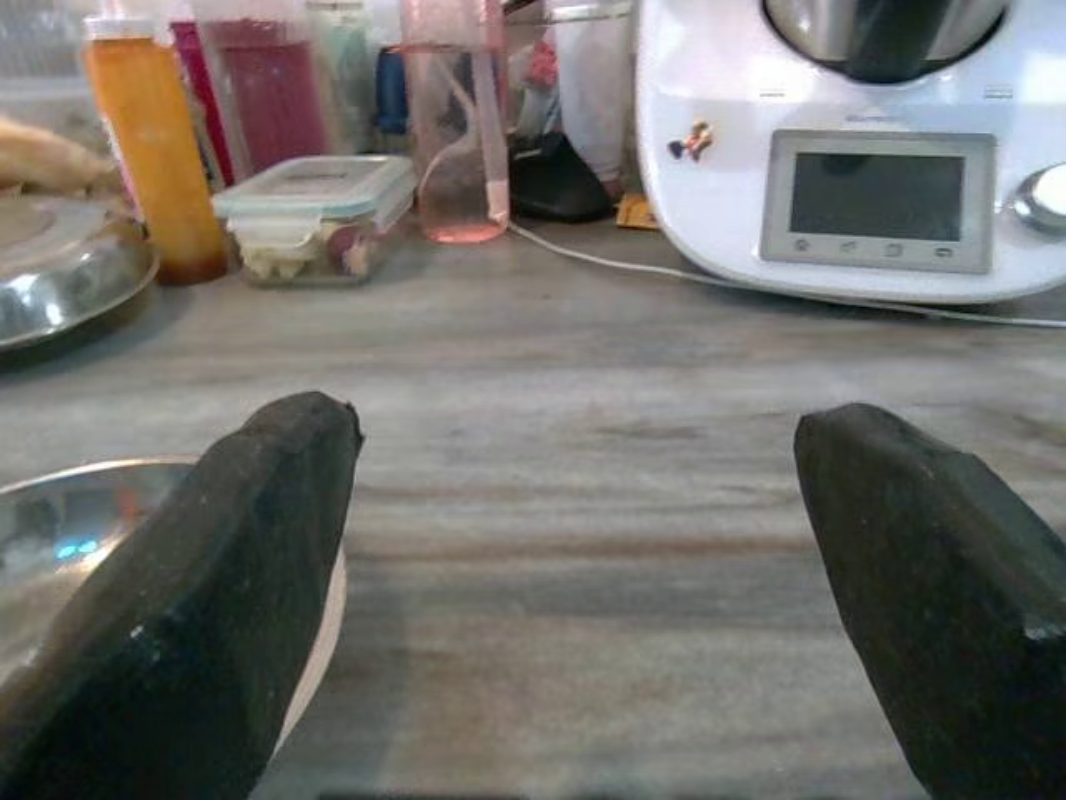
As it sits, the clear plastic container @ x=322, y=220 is 6cm tall.
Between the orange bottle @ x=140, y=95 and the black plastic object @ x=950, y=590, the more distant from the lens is the orange bottle.
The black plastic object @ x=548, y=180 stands 6cm high.
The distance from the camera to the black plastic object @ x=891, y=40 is 38cm.
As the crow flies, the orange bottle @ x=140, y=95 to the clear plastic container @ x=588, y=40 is 34cm.
